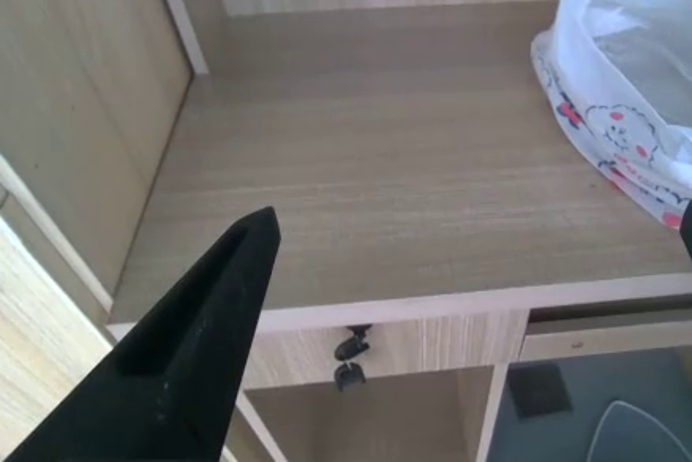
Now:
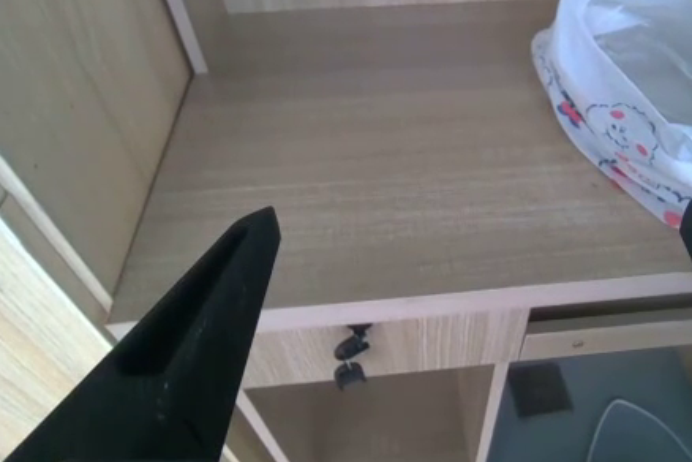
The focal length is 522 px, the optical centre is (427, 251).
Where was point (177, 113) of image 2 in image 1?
[178, 114]
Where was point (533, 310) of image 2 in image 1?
[532, 311]
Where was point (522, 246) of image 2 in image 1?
[521, 246]
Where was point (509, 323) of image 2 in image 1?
[508, 324]
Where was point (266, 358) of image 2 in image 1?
[265, 359]
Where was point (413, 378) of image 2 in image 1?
[412, 380]
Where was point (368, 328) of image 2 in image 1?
[368, 329]
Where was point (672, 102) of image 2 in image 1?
[671, 103]
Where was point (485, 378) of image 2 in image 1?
[485, 379]
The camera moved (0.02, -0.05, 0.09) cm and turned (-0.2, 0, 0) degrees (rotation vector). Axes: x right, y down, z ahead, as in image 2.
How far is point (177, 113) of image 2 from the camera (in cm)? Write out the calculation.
Match in image 1: (178, 114)
Lens distortion: small
Corrected for the turn = (178, 114) rotated by (0.2, 0, 0) degrees = (178, 112)
Parallax in x = 178 - 177 = 1 px, too small to triangulate
Estimated depth ≈ 50.0 cm
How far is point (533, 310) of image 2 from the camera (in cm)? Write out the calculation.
Match in image 1: (532, 311)
Lens distortion: small
Corrected for the turn = (532, 311) rotated by (0.2, 0, 0) degrees = (532, 309)
Parallax in x = 532 - 533 = -1 px, too small to triangulate
Estimated depth ≈ 45.0 cm
